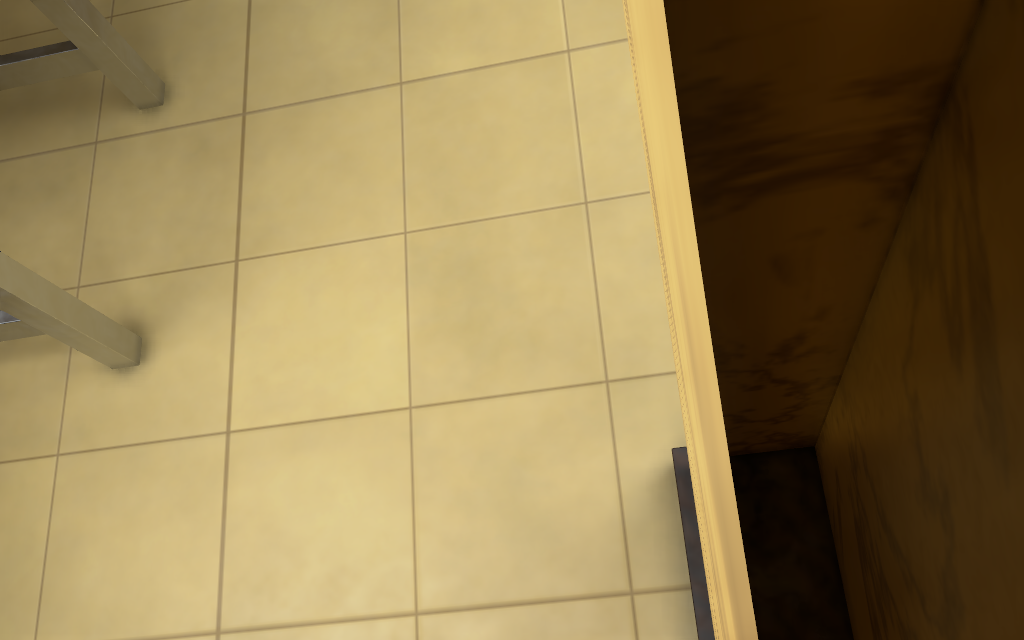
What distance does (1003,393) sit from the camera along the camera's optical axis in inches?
18.41

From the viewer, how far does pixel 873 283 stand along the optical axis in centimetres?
71.0

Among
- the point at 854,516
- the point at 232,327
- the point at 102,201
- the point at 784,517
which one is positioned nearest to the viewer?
the point at 854,516

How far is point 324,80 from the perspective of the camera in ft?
5.491

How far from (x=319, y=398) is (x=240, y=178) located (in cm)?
45.6

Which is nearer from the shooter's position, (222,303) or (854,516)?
(854,516)

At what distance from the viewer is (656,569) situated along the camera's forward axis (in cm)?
124.2

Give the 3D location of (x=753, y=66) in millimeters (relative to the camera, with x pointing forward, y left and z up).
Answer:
(453, -118, 124)

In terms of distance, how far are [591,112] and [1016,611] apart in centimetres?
115.7

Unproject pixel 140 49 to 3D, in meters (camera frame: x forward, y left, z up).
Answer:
(1.798, 0.724, 0.527)

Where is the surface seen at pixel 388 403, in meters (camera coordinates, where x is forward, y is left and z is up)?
(1.413, 0.189, -0.128)

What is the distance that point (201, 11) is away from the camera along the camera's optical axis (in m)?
1.802

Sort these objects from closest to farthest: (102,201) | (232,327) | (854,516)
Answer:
(854,516) < (232,327) < (102,201)

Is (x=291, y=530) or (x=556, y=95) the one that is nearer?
(x=291, y=530)

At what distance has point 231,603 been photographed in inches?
53.05

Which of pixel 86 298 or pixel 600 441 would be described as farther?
pixel 86 298

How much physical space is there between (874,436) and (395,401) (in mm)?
785

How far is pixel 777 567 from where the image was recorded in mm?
1136

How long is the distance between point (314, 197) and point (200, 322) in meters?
0.284

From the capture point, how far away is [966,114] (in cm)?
46.2

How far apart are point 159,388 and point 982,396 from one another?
51.45 inches

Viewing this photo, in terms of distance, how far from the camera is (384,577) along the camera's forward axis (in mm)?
1315

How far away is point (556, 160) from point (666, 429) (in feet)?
1.590
